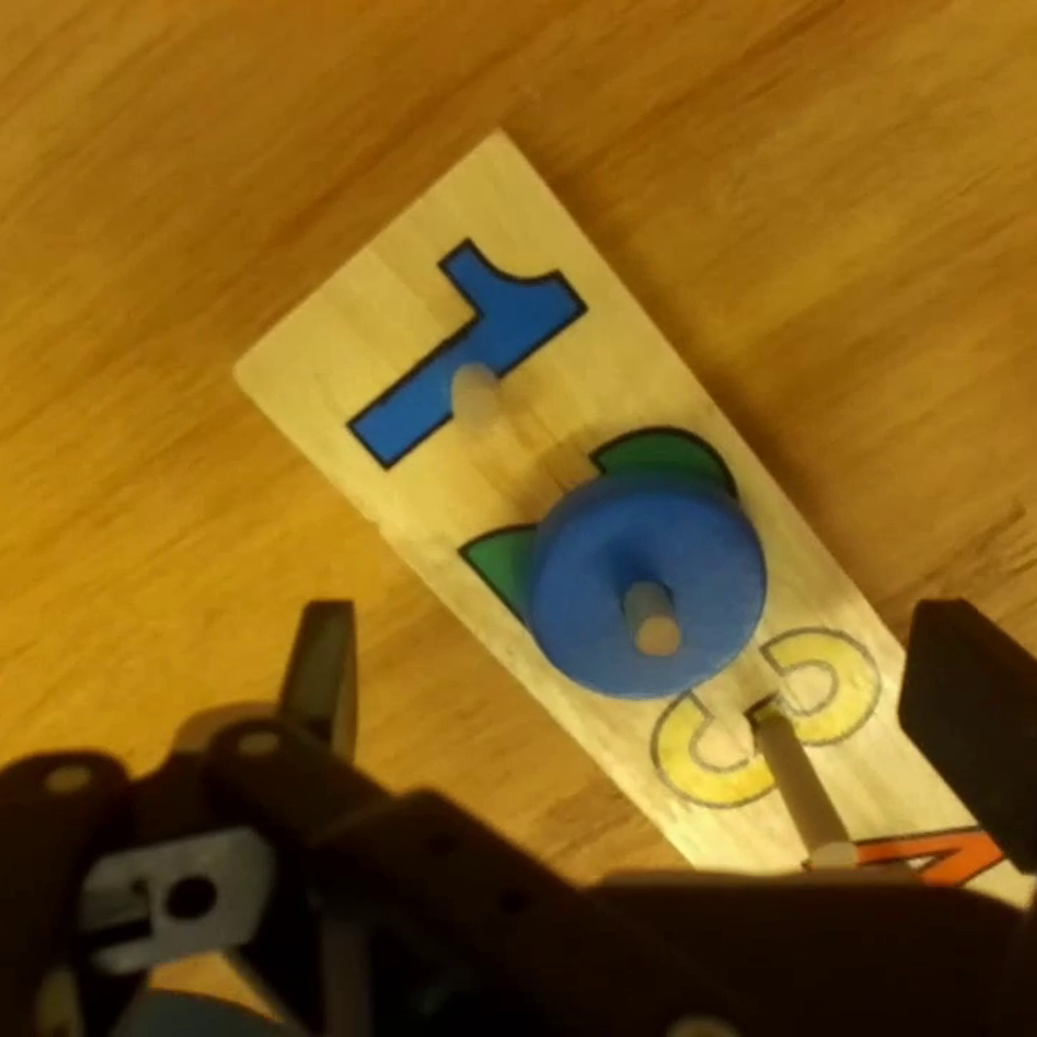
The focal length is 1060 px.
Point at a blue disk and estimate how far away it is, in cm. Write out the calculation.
Pixel: (643, 527)
Opposite edges: (527, 585), (765, 585)
Apparent size = 765 - 527 = 238 px
Actual size ≈ 3.7 cm
Distance = focal length * actual size / apparent size = 1060 * 3.7 / 238 = 16.5 cm
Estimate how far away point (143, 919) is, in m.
0.110
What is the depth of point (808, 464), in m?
0.175
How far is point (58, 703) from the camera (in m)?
0.192
